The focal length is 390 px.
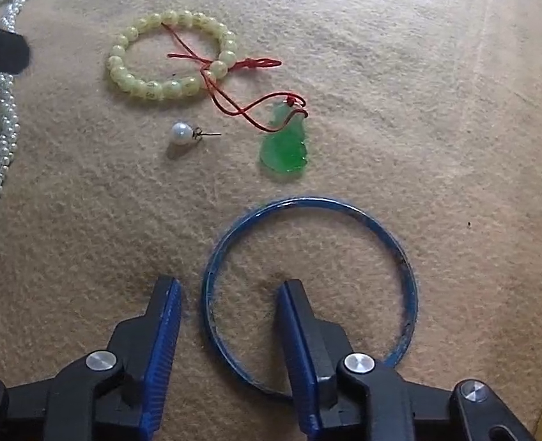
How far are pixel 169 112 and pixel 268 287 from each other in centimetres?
8.0

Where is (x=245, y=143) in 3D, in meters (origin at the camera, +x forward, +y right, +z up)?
(0.147, -0.009, 0.029)

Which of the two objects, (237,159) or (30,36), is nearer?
(237,159)

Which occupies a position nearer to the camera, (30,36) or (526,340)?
(526,340)

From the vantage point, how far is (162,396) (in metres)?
0.082

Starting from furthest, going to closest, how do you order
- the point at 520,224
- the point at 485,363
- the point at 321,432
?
1. the point at 520,224
2. the point at 485,363
3. the point at 321,432

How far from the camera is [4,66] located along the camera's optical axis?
0.436ft

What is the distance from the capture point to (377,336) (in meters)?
0.122

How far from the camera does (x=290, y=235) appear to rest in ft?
0.440

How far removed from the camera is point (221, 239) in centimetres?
13.2

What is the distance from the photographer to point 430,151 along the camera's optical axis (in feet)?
0.495

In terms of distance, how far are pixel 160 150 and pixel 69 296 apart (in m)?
0.064

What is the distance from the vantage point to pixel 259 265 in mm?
130

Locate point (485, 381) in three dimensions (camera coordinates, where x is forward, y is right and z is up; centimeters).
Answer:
(11.7, 7.7, -5.8)

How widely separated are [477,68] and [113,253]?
0.624 feet

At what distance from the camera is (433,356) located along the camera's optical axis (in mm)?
120

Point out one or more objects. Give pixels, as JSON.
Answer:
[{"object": "whole blue bangle", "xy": [310, 297]}]

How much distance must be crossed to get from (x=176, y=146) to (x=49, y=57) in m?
0.093
